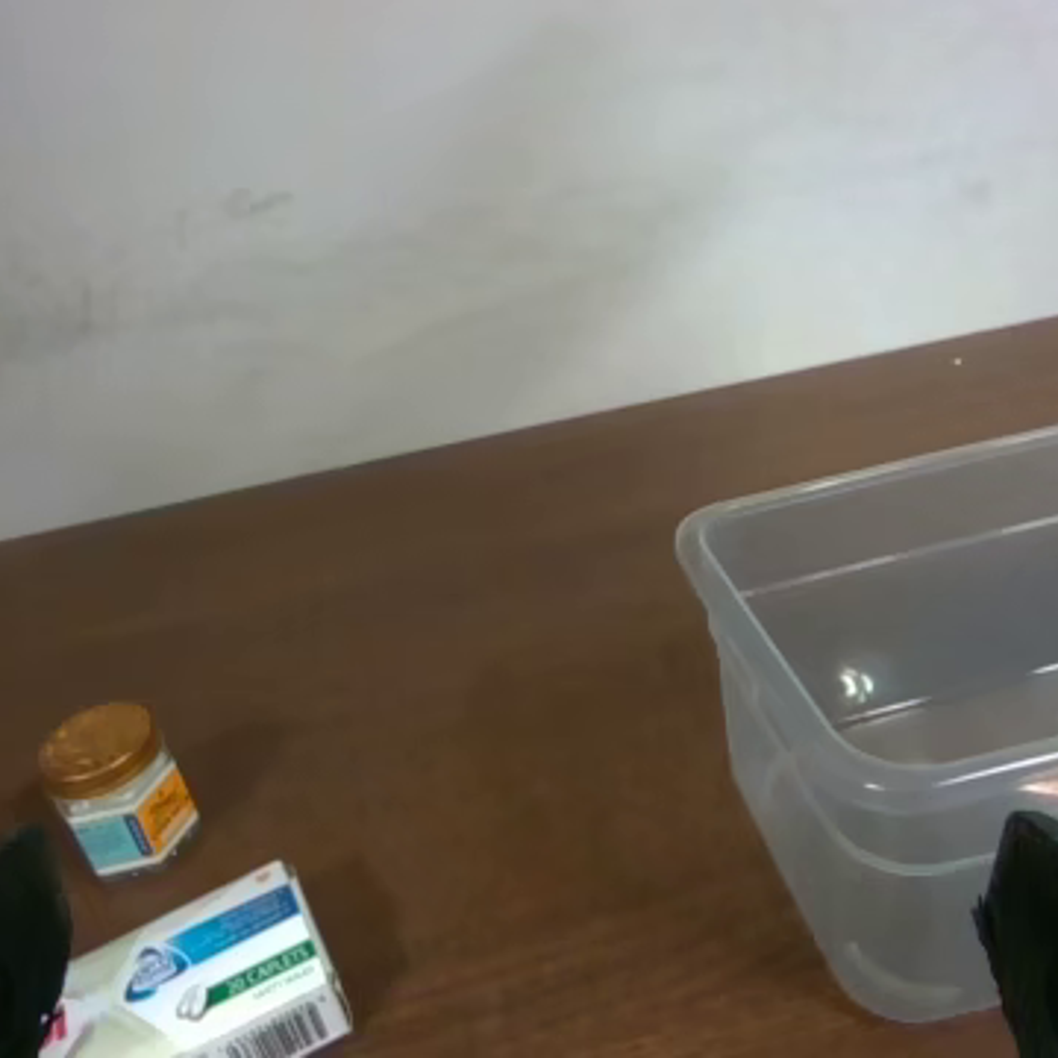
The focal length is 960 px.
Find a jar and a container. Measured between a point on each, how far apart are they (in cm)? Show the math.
Jar: pixel (104, 762), depth ~ 31.4 cm
Container: pixel (985, 603), depth ~ 33.5 cm
Difference in the image plane ~ 30.5 cm
Depth difference = 33.5 - 31.4 = 2.1 cm
Total distance = sqrt(difference in the image plane**2 + depth difference**2) = sqrt(30.5**2 + 2.1**2) = 30.6 cm
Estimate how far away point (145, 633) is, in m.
0.48
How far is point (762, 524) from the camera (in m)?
0.30
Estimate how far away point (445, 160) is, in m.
0.54
